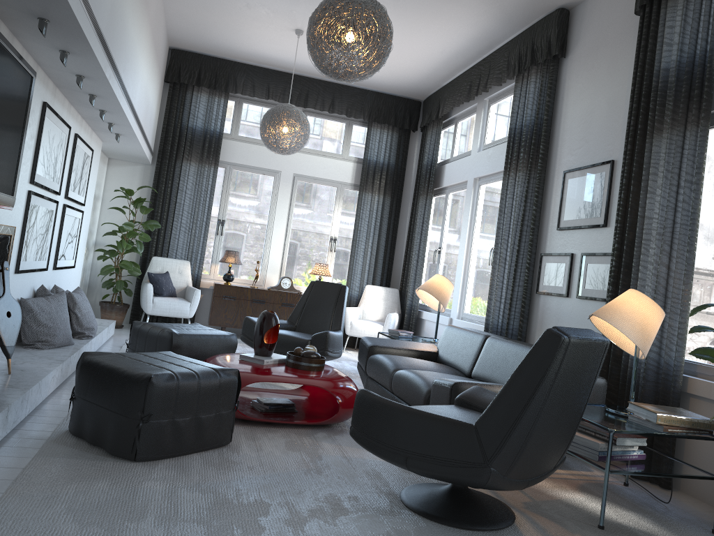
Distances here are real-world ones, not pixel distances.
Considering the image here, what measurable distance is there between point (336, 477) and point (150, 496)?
819mm

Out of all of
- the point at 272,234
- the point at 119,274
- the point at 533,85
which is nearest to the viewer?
the point at 533,85

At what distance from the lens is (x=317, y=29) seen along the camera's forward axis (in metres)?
3.44

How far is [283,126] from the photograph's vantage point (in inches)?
237

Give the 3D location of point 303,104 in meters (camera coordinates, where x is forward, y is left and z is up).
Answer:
(7.69, 0.66, 1.73)

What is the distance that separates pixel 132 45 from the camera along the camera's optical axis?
4.55 metres

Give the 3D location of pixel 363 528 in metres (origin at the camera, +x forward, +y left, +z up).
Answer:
(2.21, -0.02, -1.02)

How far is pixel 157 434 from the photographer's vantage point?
264 centimetres

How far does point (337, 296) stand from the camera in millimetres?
5542

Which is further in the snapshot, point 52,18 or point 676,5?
point 676,5

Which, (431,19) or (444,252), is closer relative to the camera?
(431,19)

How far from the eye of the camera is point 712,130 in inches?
139

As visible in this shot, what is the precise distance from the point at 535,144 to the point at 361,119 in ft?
10.9

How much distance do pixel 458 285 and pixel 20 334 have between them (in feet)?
13.2

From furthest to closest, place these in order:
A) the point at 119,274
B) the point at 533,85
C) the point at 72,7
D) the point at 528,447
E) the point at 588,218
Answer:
the point at 119,274, the point at 533,85, the point at 588,218, the point at 72,7, the point at 528,447

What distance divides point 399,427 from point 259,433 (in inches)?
47.6

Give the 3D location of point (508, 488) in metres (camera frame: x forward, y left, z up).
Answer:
(2.28, -0.56, -0.90)

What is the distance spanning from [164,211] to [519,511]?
570 cm

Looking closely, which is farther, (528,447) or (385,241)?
(385,241)

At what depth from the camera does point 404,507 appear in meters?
2.47

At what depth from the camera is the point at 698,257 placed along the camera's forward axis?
138 inches

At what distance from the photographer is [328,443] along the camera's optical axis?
324 centimetres

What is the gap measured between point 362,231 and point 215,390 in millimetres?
5103
